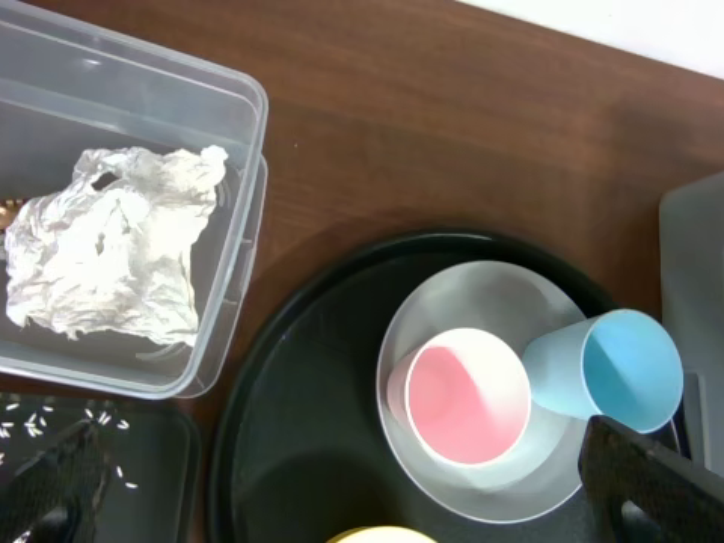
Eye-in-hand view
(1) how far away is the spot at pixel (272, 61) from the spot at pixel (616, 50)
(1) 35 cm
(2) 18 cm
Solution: (1)
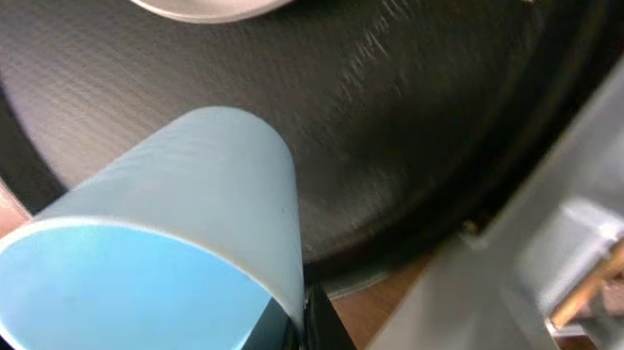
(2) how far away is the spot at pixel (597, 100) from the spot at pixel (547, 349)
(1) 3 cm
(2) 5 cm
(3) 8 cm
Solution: (3)
